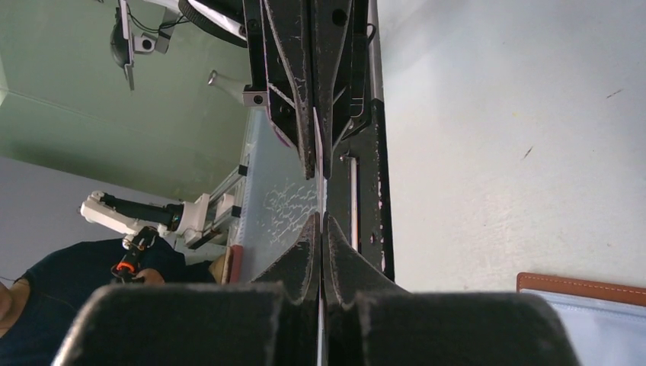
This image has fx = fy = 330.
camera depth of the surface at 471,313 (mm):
31
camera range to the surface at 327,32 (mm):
160
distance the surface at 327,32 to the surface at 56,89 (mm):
1758
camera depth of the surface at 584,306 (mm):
222
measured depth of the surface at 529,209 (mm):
274
